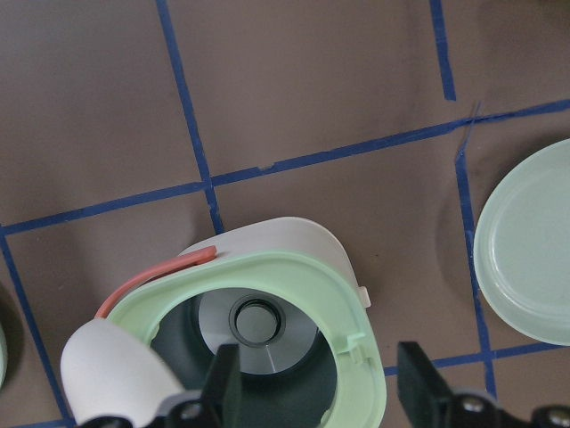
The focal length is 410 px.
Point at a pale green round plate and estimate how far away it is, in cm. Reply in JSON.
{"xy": [521, 251], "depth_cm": 39.3}
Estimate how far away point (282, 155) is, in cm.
40.2
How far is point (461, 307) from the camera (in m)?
0.419
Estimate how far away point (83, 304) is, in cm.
45.6
